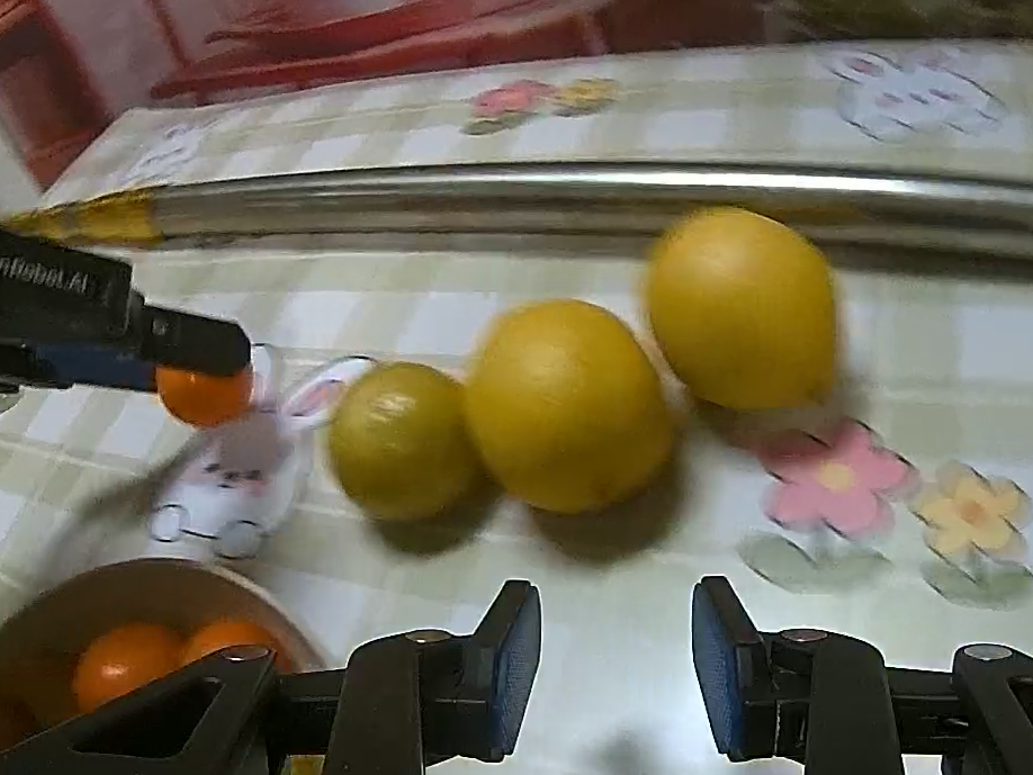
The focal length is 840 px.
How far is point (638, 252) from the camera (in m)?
0.339
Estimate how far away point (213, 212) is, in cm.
41.7
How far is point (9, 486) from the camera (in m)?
0.339
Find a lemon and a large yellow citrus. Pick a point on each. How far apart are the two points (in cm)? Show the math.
Lemon: at (573, 430), depth ≈ 23.4 cm
Large yellow citrus: at (398, 440), depth ≈ 25.2 cm
Offset across the image ≈ 5.5 cm
Depth offset = 25.2 - 23.4 = 1.8 cm
Total distance = sqrt(offset across the image^2 + depth offset^2) = sqrt(5.5^2 + 1.8^2) = 5.8 cm
